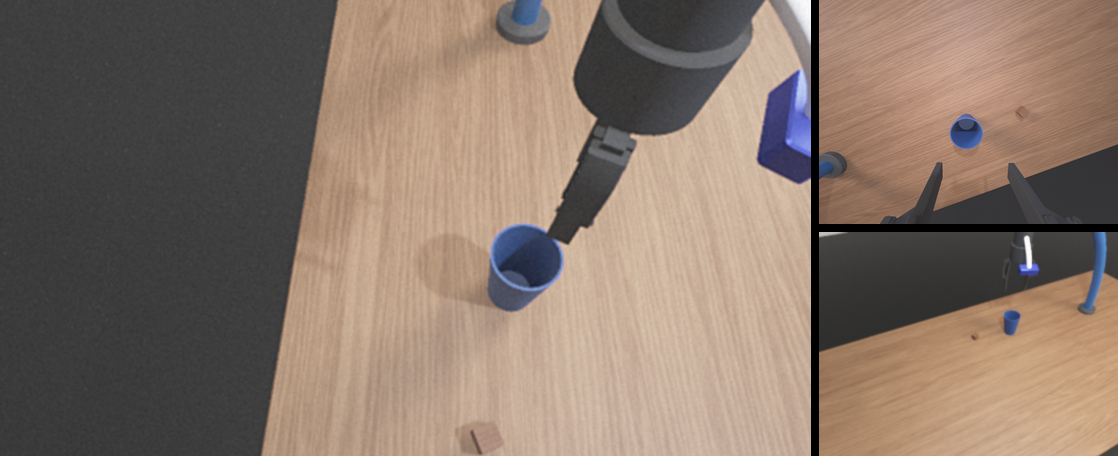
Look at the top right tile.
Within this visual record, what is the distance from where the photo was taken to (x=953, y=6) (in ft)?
1.045

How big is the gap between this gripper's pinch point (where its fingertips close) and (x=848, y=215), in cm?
64.5

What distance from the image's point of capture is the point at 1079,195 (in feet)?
4.214

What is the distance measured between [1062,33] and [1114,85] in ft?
0.804

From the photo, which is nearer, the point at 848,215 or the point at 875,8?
the point at 875,8

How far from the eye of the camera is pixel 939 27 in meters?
0.327

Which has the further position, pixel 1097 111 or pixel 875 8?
pixel 1097 111

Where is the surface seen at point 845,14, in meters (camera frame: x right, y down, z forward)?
(-0.338, -0.267, 0.317)

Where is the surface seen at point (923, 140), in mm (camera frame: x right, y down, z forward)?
(-152, 96, 388)

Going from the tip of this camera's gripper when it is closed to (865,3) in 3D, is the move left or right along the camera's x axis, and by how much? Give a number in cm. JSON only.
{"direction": "left", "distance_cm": 28.8}

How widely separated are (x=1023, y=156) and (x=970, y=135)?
218 mm

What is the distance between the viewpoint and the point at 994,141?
15.47 inches

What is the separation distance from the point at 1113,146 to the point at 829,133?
6.983ft

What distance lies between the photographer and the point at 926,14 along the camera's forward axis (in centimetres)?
32.1

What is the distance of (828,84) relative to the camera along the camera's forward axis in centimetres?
34.9

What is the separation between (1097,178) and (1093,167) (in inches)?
5.81

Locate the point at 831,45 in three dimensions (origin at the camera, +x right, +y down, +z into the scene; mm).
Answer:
(-393, -191, 330)

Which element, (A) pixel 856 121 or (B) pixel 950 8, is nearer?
(B) pixel 950 8

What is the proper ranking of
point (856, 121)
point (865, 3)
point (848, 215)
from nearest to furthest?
1. point (865, 3)
2. point (856, 121)
3. point (848, 215)

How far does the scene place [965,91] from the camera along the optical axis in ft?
1.183

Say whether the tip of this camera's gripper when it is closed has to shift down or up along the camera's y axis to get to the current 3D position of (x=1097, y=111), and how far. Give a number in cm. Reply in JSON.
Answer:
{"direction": "up", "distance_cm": 7.0}

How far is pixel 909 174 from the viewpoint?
1.345 feet

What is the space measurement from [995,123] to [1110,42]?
417mm

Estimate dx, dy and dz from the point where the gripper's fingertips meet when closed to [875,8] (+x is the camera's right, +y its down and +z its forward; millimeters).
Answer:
(-263, -350, 184)

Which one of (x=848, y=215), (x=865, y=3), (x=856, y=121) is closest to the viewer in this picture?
(x=865, y=3)

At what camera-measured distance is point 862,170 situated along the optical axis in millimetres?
404

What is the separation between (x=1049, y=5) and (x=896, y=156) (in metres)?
0.657
